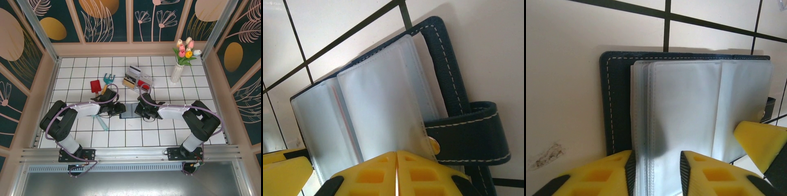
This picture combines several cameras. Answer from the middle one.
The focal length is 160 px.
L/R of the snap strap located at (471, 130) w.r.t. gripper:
Right.
